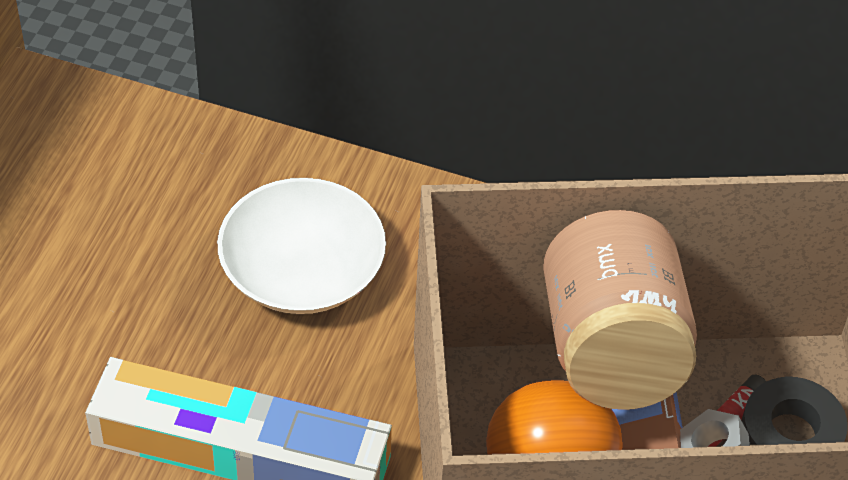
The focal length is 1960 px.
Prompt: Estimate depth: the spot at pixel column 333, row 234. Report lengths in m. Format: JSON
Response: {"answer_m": 1.38}

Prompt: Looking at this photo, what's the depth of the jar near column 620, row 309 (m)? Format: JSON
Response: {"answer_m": 1.14}

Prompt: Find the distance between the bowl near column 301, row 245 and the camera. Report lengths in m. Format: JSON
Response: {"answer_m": 1.38}

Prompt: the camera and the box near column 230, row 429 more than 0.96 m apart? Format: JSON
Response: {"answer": true}

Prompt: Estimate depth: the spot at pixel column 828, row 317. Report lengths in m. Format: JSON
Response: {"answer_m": 1.33}

